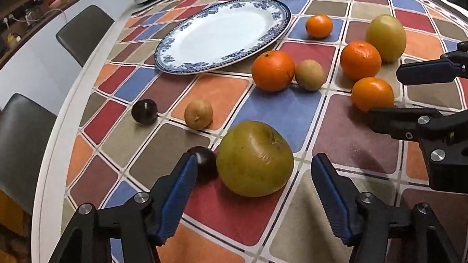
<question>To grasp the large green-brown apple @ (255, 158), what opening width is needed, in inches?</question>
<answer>About 1.8 inches across.</answer>
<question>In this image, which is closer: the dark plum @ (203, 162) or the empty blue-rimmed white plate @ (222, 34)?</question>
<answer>The dark plum is closest.</answer>
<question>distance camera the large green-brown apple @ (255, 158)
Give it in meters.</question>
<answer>It's roughly 0.113 meters from the lens.</answer>
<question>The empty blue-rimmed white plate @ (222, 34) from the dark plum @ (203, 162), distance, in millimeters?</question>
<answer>Around 221 millimeters.</answer>
